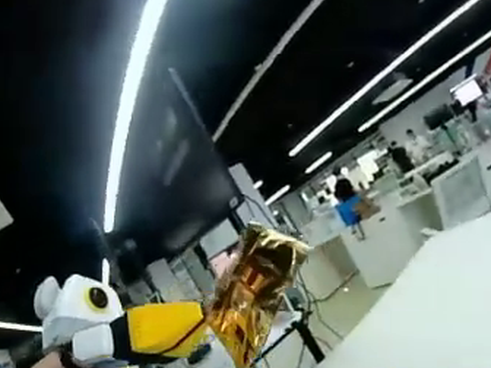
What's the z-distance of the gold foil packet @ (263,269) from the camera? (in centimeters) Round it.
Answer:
14 centimeters.
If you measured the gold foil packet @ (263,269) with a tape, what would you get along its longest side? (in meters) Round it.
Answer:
0.06 meters.
